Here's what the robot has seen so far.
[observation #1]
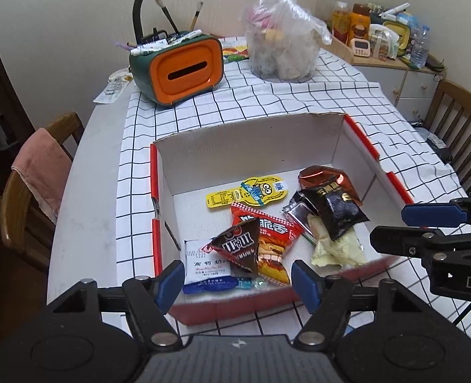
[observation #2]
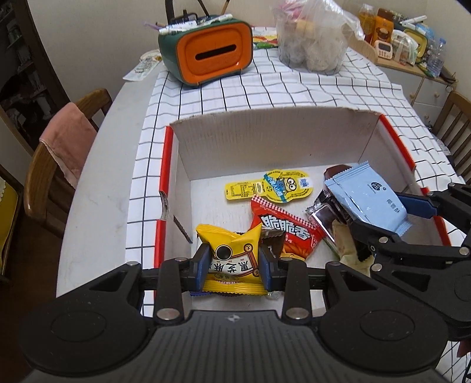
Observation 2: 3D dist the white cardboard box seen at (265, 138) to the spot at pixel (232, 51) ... 30.0 centimetres.
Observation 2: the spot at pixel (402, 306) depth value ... 5.1 centimetres.
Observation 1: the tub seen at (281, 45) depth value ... 52.7 centimetres.
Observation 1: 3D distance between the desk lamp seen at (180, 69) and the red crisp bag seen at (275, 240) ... 42.5 centimetres.
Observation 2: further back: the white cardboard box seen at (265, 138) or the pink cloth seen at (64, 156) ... The pink cloth.
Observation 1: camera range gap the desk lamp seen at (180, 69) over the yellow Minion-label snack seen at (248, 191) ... 13.2 centimetres.
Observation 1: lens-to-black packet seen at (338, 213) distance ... 25.4 centimetres.
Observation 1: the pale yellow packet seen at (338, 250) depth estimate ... 25.3 centimetres.
